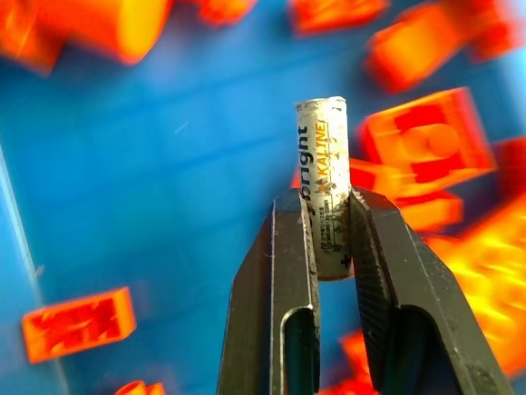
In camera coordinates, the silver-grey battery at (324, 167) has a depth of 0.093 m.
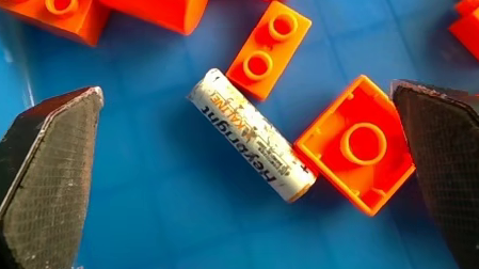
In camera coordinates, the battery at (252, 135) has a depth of 0.126 m.
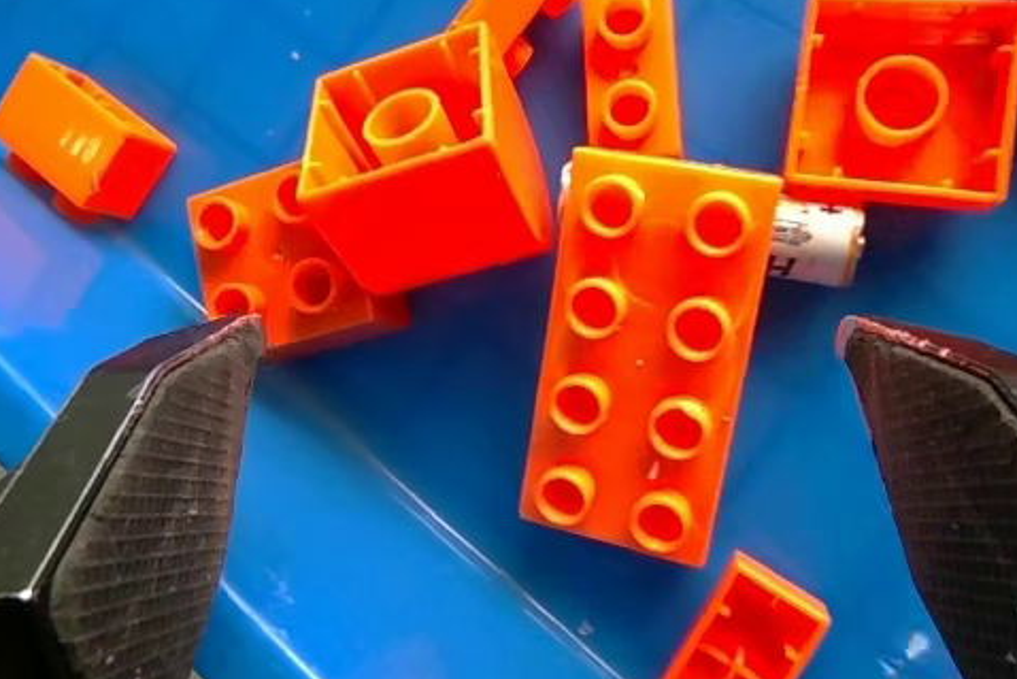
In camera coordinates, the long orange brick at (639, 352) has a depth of 0.129 m.
